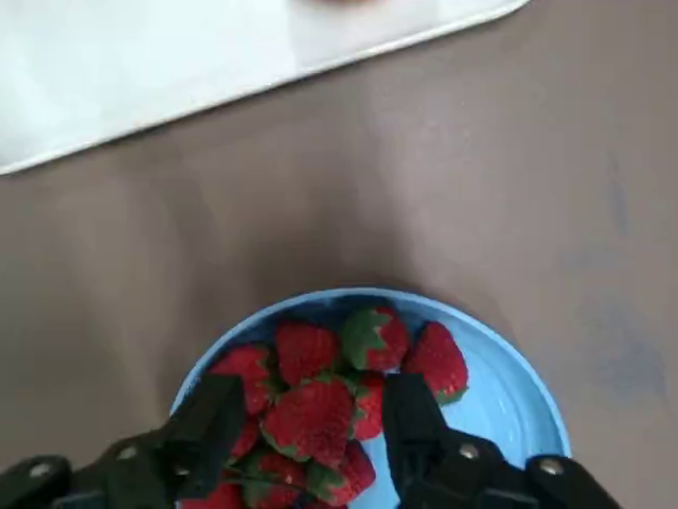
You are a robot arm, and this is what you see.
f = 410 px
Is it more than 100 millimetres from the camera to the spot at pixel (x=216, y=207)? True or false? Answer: True.
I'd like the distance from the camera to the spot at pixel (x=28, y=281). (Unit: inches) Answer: Approximately 8.5 inches.
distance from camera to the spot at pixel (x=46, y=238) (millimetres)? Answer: Approximately 211 millimetres.
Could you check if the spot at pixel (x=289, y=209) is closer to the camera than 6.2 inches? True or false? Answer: False.
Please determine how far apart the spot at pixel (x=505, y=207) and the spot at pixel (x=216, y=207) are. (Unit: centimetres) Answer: Approximately 14.2 centimetres.
